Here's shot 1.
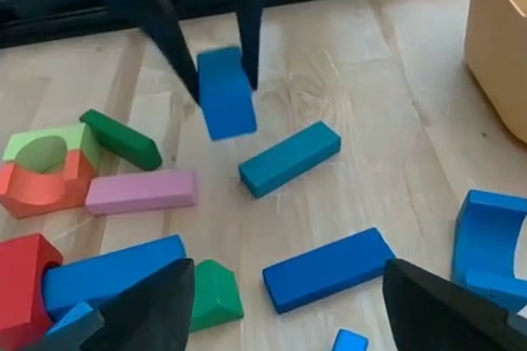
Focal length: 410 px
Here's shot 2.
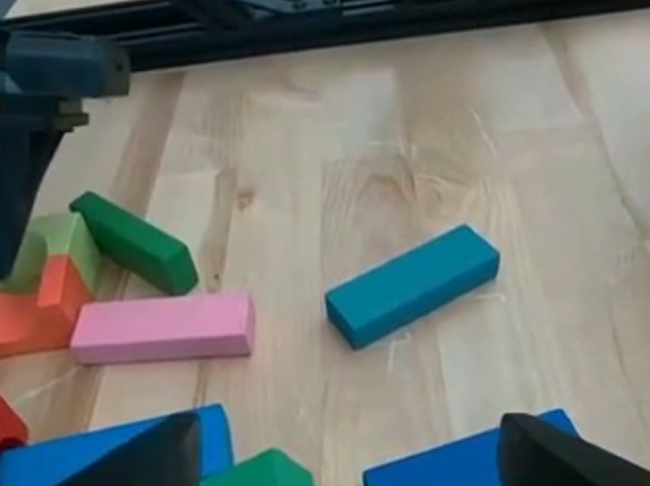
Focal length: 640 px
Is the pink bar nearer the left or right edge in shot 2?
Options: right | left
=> left
